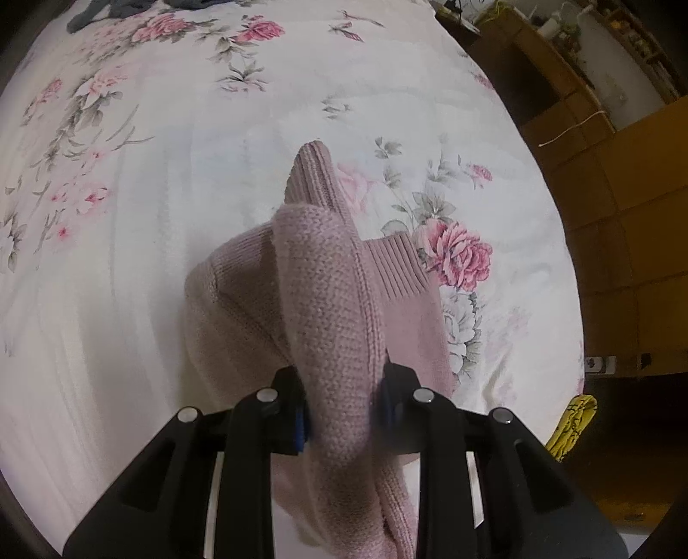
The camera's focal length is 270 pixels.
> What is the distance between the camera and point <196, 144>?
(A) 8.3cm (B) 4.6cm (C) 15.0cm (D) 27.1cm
D
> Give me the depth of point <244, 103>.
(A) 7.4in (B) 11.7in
B
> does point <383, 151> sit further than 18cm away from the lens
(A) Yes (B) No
A
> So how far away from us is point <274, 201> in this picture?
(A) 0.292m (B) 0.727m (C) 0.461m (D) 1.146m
A
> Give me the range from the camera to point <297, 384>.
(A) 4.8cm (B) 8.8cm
B
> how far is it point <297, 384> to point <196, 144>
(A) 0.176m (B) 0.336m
B
